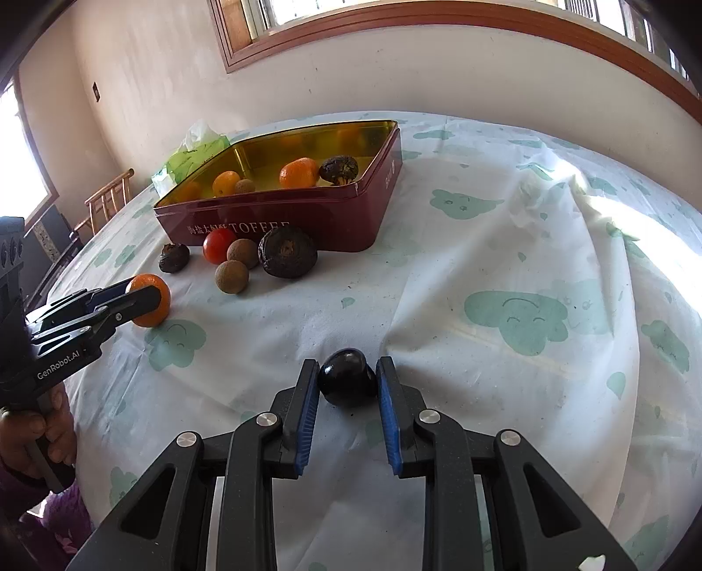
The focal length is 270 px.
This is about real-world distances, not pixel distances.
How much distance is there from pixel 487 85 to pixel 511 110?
76mm

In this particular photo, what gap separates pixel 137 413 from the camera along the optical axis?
0.128 metres

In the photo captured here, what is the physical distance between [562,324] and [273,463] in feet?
0.527

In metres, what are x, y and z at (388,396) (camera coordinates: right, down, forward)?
(0.014, 0.034, 0.091)

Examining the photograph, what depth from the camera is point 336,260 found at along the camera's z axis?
18.4 cm

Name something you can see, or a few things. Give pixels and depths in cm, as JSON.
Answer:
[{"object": "red tin", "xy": [281, 215], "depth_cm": 18.0}]

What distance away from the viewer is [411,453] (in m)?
0.067

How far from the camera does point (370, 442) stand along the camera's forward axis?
10.5 centimetres

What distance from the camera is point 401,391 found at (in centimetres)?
9.2

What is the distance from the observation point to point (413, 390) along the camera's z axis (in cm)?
9.6

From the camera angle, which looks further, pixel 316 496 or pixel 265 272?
pixel 265 272

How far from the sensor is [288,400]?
9.1 centimetres

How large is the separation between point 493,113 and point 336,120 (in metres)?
0.354

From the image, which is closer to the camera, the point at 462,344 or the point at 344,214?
the point at 462,344

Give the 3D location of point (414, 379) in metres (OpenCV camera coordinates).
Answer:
(0.031, 0.038, 0.122)

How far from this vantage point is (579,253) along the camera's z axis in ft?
0.473

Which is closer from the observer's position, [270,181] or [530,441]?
[530,441]

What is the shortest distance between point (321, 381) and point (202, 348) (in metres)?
0.094
